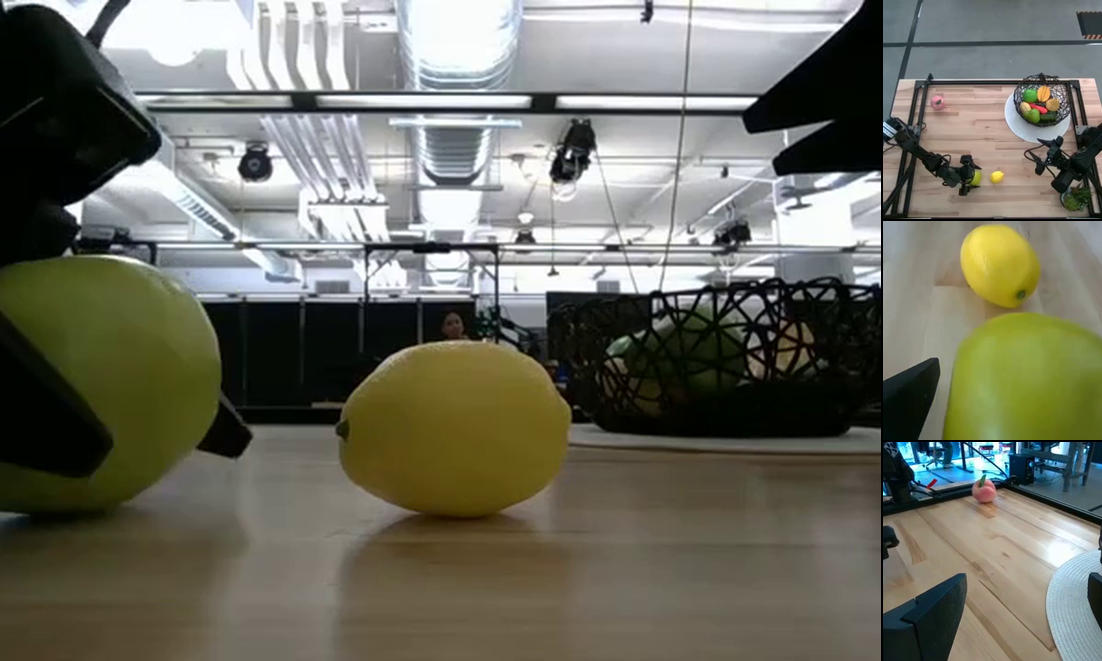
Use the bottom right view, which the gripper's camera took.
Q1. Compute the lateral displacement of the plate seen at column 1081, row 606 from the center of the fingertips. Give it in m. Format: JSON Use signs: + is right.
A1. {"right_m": 0.092}

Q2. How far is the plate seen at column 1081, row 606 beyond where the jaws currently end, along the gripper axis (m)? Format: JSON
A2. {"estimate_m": 0.157}

